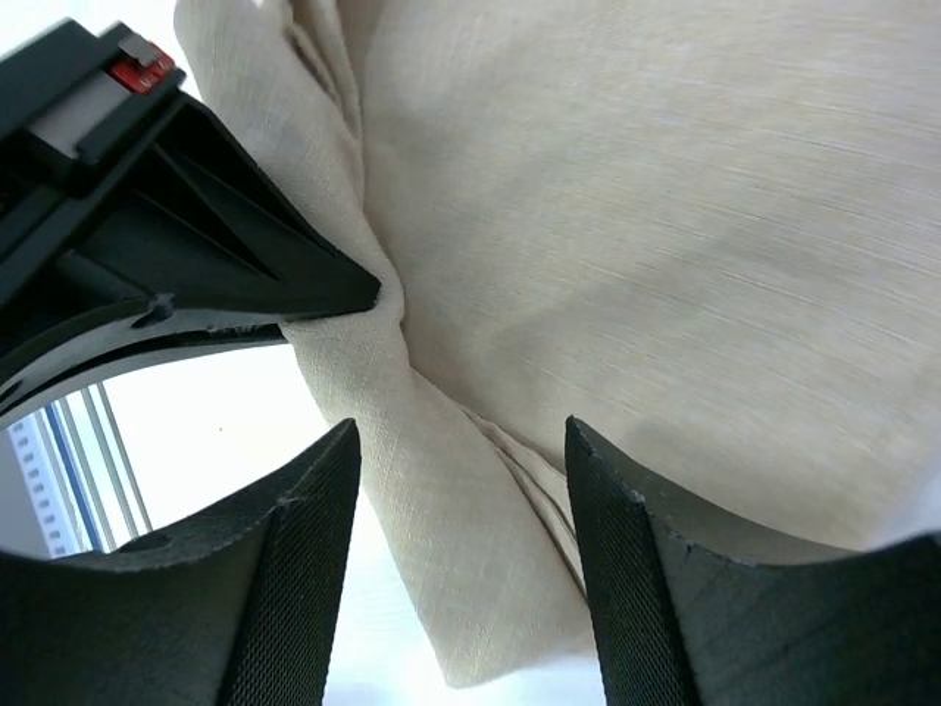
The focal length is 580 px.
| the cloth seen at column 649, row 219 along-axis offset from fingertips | 5 cm |
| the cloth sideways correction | 5 cm right |
